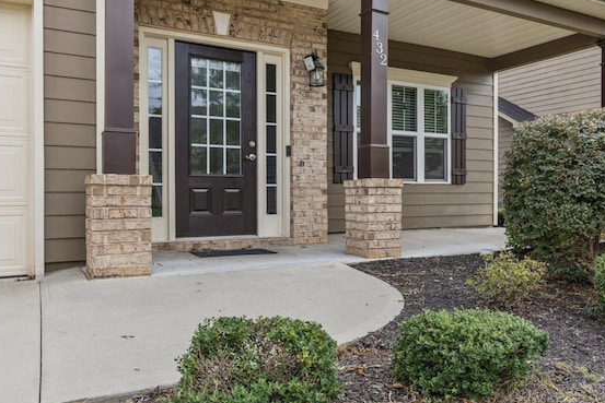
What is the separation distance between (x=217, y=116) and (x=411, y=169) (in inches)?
121

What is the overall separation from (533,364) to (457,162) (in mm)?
5504

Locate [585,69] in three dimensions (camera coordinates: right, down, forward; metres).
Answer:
(5.31, -2.48, 8.95)

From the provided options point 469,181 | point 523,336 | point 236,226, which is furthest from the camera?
point 469,181

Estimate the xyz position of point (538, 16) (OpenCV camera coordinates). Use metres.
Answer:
(2.53, -1.98, 5.13)

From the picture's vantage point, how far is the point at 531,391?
5.84 feet

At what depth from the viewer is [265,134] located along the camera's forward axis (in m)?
5.18

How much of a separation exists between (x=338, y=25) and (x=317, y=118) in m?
1.43

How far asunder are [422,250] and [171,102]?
112 inches

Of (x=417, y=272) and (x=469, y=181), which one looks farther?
(x=469, y=181)

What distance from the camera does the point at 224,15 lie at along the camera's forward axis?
192 inches

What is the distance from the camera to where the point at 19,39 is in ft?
11.9

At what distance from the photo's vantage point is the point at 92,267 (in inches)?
130

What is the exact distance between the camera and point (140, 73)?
4.59 metres

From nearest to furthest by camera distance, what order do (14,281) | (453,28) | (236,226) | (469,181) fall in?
(14,281)
(236,226)
(453,28)
(469,181)

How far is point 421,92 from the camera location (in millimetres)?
6803

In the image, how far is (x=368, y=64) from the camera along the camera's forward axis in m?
4.24

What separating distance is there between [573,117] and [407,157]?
3342mm

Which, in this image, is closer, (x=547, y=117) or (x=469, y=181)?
(x=547, y=117)

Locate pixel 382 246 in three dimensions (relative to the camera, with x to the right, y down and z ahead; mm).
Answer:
(699, 392, 4249)

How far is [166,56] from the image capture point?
15.6 ft

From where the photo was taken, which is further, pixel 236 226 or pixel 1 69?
pixel 236 226

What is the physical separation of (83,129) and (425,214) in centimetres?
471
